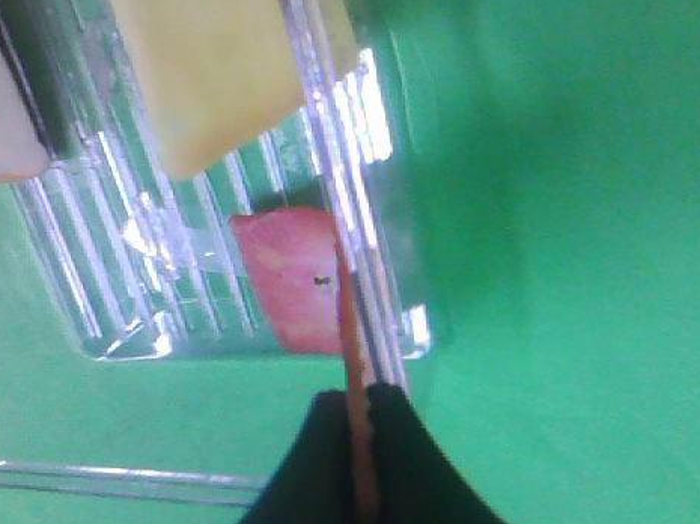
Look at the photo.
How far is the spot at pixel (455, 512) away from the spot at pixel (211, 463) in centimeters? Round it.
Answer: 18
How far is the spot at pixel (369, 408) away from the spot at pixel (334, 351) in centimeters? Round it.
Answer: 9
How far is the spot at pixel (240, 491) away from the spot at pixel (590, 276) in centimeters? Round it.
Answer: 10
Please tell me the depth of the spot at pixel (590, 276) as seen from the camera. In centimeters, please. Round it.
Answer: 18
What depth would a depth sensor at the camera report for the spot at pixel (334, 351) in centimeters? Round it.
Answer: 20
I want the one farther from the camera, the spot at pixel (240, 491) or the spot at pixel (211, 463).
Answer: spot at pixel (211, 463)
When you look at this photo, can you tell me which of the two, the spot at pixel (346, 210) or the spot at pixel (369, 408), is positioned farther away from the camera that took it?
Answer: spot at pixel (346, 210)
